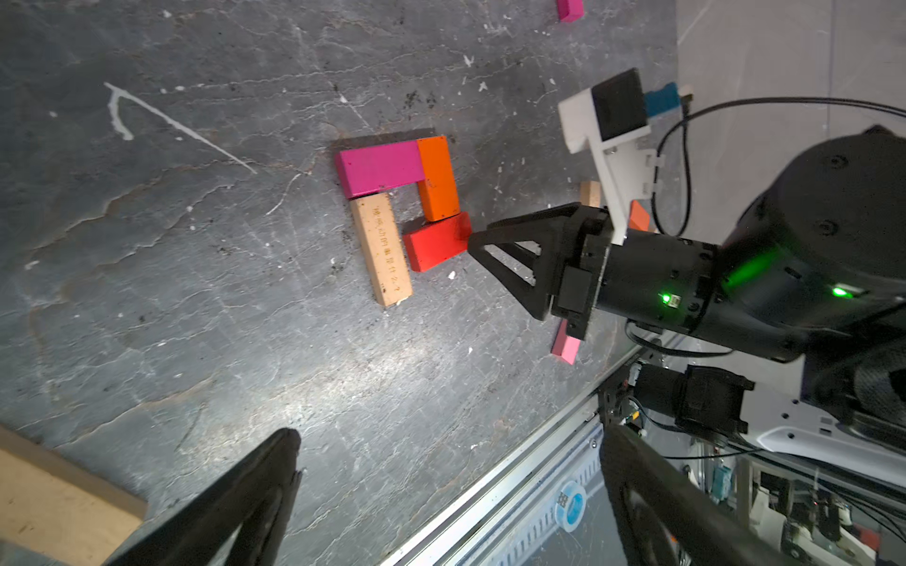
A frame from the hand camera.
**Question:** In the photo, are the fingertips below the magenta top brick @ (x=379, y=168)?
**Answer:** Yes.

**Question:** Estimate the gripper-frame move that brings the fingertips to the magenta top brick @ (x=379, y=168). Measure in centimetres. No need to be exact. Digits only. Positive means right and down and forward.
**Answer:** [-5, -5, 17]

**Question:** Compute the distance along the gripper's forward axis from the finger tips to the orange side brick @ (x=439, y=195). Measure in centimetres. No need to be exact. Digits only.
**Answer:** 19

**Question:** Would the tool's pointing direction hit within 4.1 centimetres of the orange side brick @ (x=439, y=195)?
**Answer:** Yes.

